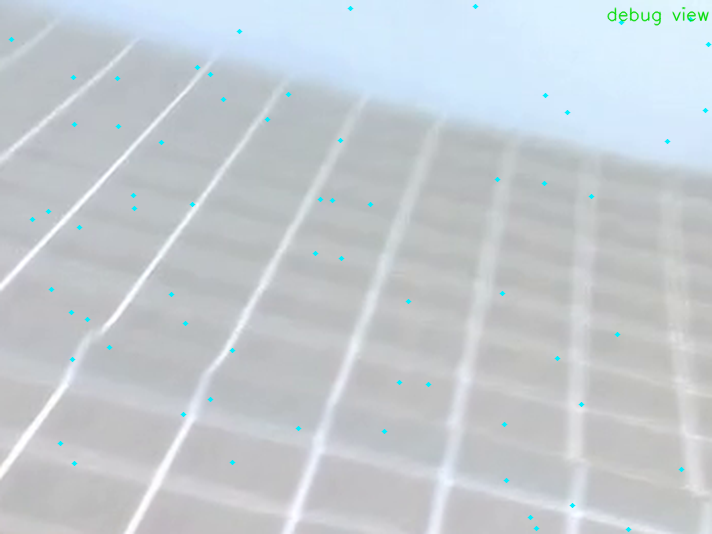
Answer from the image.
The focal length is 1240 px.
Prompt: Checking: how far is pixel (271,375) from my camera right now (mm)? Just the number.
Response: 493

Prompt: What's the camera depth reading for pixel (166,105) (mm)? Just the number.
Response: 712

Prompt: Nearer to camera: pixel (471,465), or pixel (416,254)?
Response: pixel (471,465)

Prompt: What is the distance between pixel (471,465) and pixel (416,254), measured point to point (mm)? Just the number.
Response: 165

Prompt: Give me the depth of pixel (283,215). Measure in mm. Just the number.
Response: 619

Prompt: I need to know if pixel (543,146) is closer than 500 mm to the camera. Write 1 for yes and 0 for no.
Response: 0

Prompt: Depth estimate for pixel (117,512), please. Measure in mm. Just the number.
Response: 408

